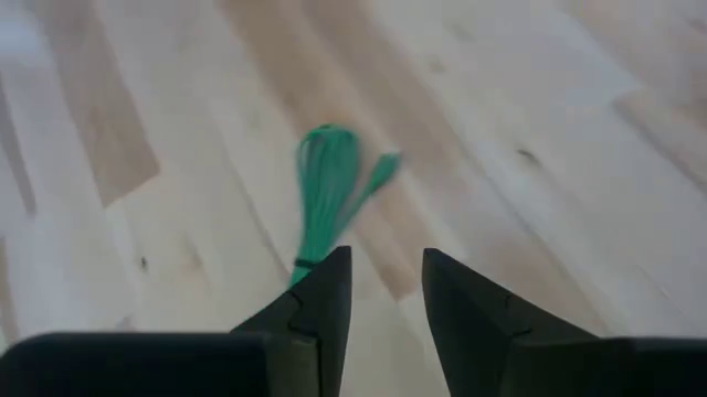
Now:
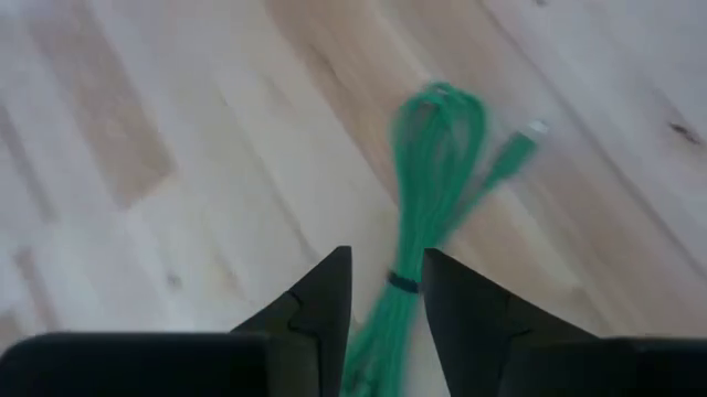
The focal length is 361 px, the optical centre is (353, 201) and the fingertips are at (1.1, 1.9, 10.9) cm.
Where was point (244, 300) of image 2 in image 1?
[208, 283]
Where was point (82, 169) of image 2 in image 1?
[73, 169]
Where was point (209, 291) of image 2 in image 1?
[175, 273]
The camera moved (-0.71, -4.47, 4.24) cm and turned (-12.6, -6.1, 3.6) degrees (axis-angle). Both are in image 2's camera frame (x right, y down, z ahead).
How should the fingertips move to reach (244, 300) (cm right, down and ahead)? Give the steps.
Match in image 1: (208, 283)
Lens distortion: small
With the camera's turn undone = (208, 283) rotated by (12.6, 6.1, -3.6) degrees = (257, 208)
Parallax in y = 208 - 300 = -92 px
Pixels from centre = 208 - 201 = 7 px
Depth = (focal length * move down - pixels from centre * move ahead) / parallax = (361 * (-4.47) - 7 * 4.24) / (-92) = (-1613.67 - 29.68) / (-92) = -1643.35 / (-92) = 17.9 cm
Right of the camera = (x - centre x) * depth / focal length = (244 - 353) * 17.9 / 361 = -5.4 cm
Down from the camera = (y - centre y) * depth / focal length = (300 - 201) * 17.9 / 361 = 4.9 cm
Offset = (right, down, depth) - fingertips = (-5.4, 4.9, 17.9) - (1.1, 1.9, 10.9) = (-6.5, 3.0, 7.0) cm
Between the fingers? no
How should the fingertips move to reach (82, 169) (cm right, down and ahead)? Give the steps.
Match in image 1: (73, 169)
Lens distortion: small
With the camera's turn undone = (73, 169) rotated by (12.6, 6.1, -3.6) degrees = (117, 108)
Parallax in y = 108 - 169 = -61 px
Pixels from centre = 108 - 201 = -93 px
Depth = (focal length * move down - pixels from centre * move ahead) / parallax = (361 * (-4.47) - (-93) * 4.24) / (-61) = (-1613.67 - (-394.32)) / (-61) = -1219.35 / (-61) = 20.0 cm
Right of the camera ~ -15.2 cm
Down from the camera ~ -1.8 cm
Offset = (right, down, depth) - fingertips = (-15.2, -1.8, 20.0) - (1.1, 1.9, 10.9) = (-16.3, -3.7, 9.1) cm
Between the fingers? no
